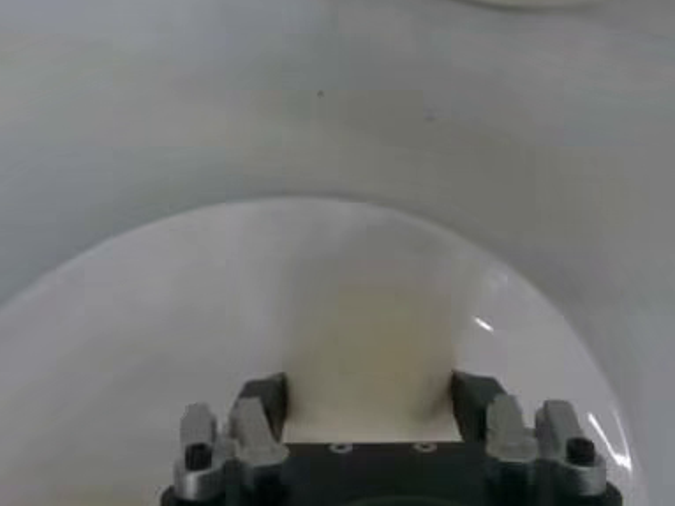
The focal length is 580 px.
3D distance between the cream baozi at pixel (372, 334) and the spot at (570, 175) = 12.7 cm
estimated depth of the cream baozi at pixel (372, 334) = 23.7 cm
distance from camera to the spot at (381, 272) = 23.2 cm
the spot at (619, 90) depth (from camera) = 28.7 cm
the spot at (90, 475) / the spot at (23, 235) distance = 9.0 cm
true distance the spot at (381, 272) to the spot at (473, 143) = 7.9 cm
